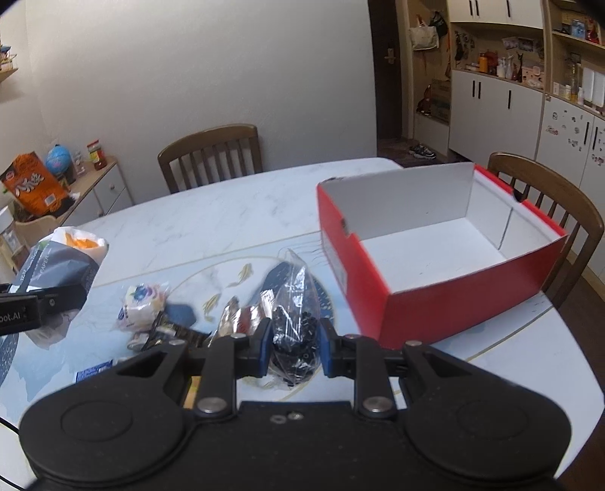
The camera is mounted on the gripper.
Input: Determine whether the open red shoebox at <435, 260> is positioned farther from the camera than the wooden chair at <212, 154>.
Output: no
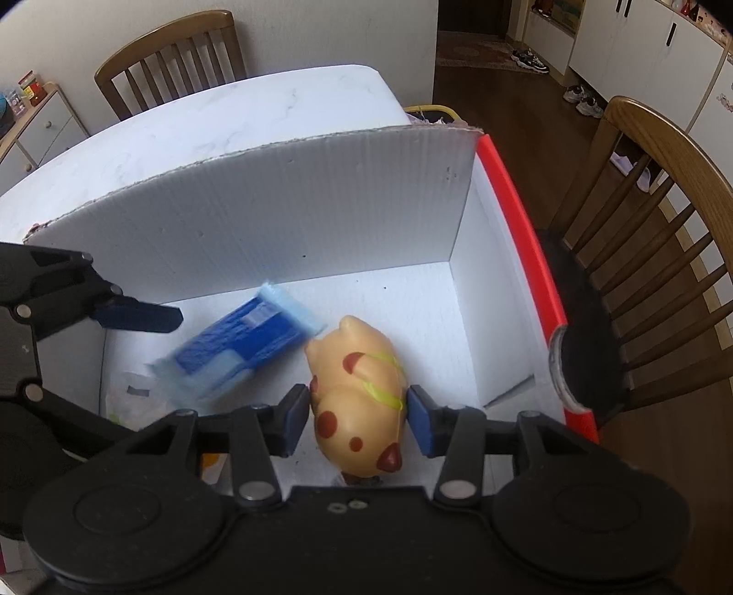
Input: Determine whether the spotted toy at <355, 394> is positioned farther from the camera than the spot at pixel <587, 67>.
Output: no
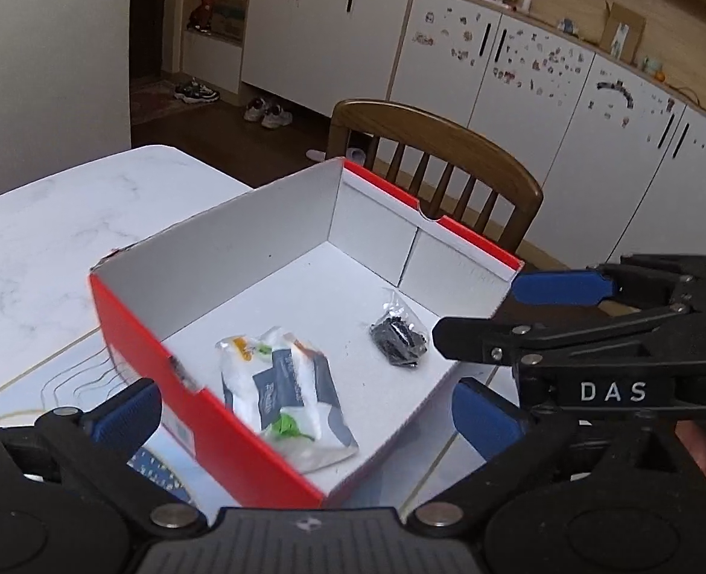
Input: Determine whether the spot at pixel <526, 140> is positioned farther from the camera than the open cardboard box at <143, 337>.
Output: yes
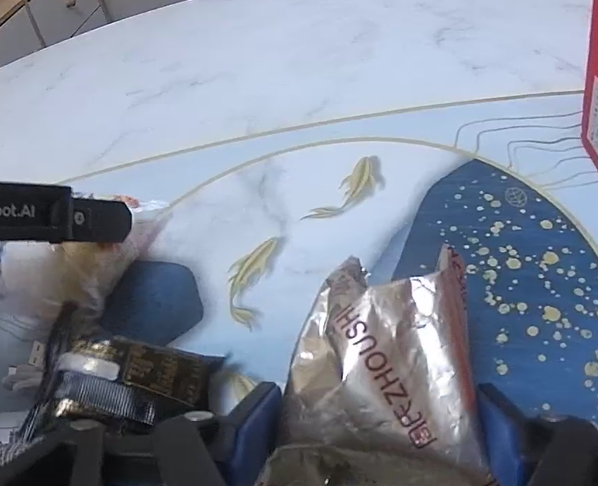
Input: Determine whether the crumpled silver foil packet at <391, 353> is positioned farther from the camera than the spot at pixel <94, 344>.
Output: no
